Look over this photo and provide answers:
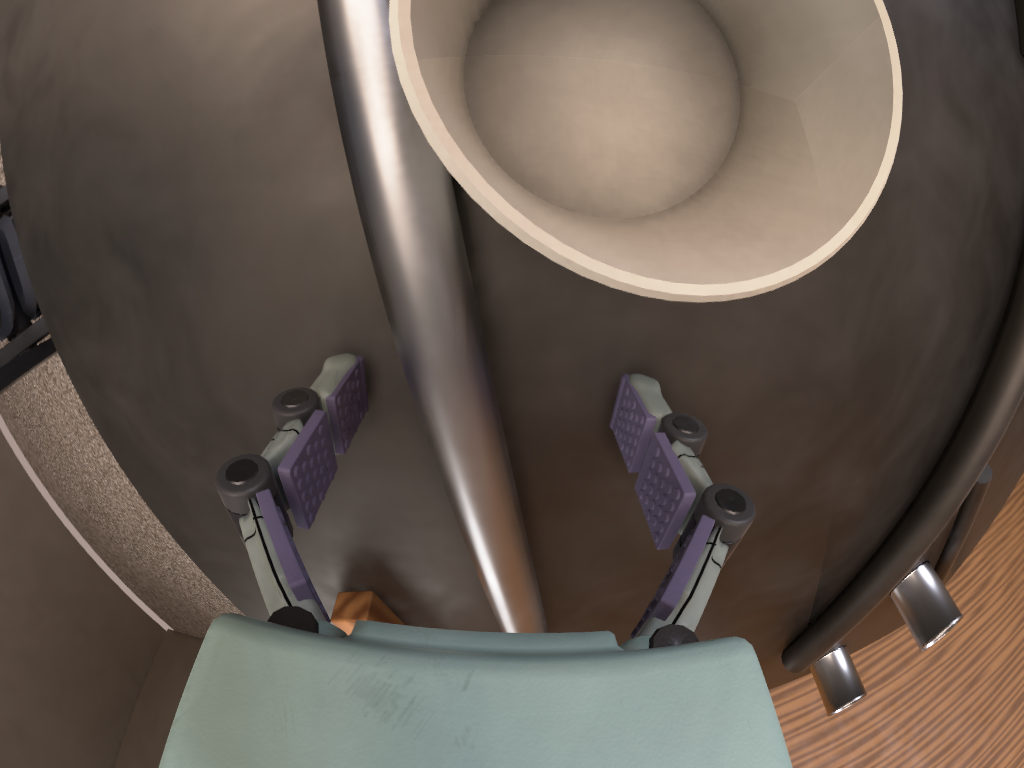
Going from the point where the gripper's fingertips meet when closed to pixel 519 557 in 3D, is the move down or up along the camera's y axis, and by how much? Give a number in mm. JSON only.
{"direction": "down", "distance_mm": 65}

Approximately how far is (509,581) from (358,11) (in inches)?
7.89

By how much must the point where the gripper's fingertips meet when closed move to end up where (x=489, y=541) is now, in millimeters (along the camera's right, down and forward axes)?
(-1, 53, 10)

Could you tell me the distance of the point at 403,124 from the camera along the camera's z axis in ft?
0.27

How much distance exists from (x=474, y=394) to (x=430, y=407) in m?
0.01

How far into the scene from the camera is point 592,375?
0.14m

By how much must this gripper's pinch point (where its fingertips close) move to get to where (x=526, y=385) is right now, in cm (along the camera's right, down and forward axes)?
(1.2, -0.6, 0.6)

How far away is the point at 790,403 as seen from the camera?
0.500ft

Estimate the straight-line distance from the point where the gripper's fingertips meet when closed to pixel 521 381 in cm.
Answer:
1.4

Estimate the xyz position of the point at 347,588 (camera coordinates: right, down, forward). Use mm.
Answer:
(-97, 121, 214)

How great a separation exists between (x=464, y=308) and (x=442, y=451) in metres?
0.05

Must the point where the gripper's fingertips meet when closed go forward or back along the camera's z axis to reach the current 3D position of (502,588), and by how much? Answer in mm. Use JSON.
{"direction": "forward", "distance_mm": 28}

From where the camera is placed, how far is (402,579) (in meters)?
0.21

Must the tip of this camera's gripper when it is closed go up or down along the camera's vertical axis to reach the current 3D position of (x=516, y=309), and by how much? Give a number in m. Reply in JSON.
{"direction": "up", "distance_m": 0.030}

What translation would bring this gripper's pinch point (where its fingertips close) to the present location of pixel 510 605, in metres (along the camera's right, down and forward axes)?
(0.006, 0.096, 0.035)

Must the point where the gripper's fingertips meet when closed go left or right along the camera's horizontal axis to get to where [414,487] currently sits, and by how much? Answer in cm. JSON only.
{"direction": "left", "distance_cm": 3.4}

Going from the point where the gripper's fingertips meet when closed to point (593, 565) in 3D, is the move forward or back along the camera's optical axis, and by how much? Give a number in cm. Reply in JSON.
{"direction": "forward", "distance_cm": 6.2}

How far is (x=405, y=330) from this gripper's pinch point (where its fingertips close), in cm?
4.3

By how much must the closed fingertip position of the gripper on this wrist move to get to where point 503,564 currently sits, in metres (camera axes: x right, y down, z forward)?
(0.004, 0.066, 0.019)

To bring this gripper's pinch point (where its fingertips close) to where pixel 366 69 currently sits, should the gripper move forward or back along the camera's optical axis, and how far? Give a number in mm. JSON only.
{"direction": "back", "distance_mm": 67}
